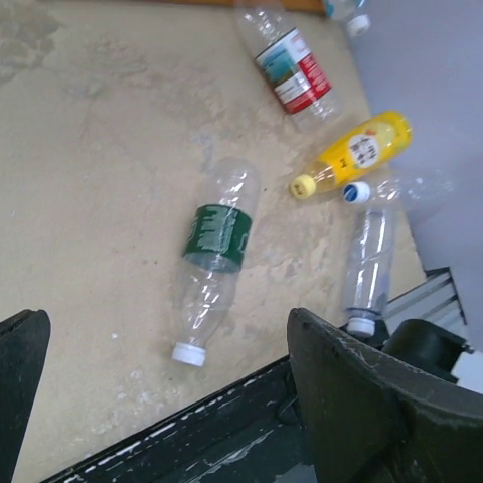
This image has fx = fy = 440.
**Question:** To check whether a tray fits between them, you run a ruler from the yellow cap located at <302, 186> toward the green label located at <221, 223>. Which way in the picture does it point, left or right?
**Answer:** left

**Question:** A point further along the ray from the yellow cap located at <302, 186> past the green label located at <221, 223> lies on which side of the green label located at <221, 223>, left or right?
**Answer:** left

